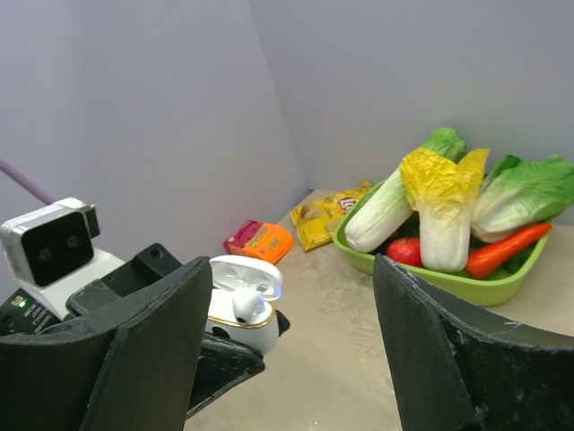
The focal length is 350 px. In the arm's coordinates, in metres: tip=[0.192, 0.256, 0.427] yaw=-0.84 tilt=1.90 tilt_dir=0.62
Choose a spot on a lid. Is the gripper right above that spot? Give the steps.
Lid: pixel (234, 271)
Spot straight below the gripper: below the picture
Gap right in the picture ≈ -0.043 m
Gap up in the picture ≈ 0.043 m
Picture right, in the arm's axes = (cos(yaw), sin(yaw)) = (cos(-0.84), sin(-0.84)) = (0.667, -0.745)
Picture up, in the arm's axes = (-sin(yaw), cos(yaw)) = (0.745, 0.667)
Move = gap right × picture right + gap up × picture up = -0.043 × (0.667, -0.745) + 0.043 × (0.745, 0.667) = (0.003, 0.061) m
Goal = tip + move = (0.192, 0.256) + (0.003, 0.061) = (0.195, 0.317) m
Length of the move = √(0.003² + 0.061²) = 0.061 m
Lined up (within 0.02 m)? 0.061 ≥ 0.02, so no
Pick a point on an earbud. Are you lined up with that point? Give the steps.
Earbud: pixel (247, 301)
Spot straight below the gripper: below the picture
Gap right in the picture ≈ -0.032 m
Gap up in the picture ≈ 0.017 m
Picture right, in the arm's axes = (cos(yaw), sin(yaw)) = (cos(-0.84), sin(-0.84)) = (0.667, -0.745)
Picture up, in the arm's axes = (-sin(yaw), cos(yaw)) = (0.745, 0.667)
Move = gap right × picture right + gap up × picture up = -0.032 × (0.667, -0.745) + 0.017 × (0.745, 0.667) = (-0.009, 0.035) m
Goal = tip + move = (0.192, 0.256) + (-0.009, 0.035) = (0.183, 0.291) m
Length of the move = √((-0.009)² + 0.035²) = 0.036 m
Lined up (within 0.02 m)? 0.036 ≥ 0.02, so no
